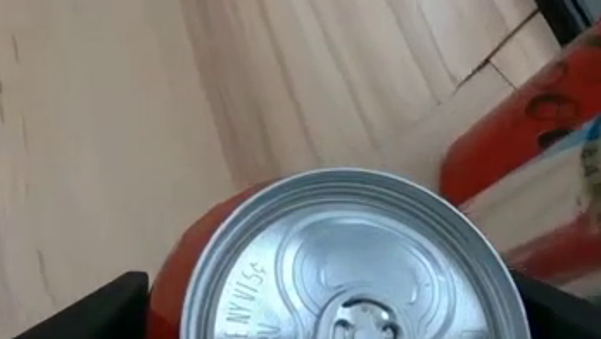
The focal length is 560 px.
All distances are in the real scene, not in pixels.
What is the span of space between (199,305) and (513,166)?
173mm

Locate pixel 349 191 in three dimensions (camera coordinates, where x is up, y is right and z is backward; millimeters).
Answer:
(-4, 8, -90)

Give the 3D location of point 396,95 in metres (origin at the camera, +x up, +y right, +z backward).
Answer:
(0.045, 0.059, -0.352)

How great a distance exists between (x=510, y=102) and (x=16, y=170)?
219 mm

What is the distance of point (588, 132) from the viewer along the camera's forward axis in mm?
128

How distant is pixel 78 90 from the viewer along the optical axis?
282 mm

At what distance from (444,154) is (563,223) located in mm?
153

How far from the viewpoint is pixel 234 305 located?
80 millimetres

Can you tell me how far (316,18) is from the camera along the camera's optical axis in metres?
0.359

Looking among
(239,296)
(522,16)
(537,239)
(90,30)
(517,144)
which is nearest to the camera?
(239,296)

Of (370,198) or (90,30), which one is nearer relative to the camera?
(370,198)

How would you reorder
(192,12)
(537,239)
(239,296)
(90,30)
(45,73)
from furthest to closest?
(192,12), (90,30), (45,73), (537,239), (239,296)

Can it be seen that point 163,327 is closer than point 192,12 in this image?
Yes

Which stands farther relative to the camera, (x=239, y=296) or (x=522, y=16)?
(x=522, y=16)

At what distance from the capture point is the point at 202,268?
80 mm

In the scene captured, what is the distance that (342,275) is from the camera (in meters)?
0.085

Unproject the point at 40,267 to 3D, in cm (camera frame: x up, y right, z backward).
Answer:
(-4.3, -11.4, -23.8)

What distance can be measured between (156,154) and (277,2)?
0.442 feet

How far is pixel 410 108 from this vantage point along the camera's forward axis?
35.1cm

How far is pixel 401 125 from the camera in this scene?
13.48 inches

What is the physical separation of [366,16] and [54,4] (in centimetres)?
19.2

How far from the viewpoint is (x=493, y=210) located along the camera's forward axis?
151mm
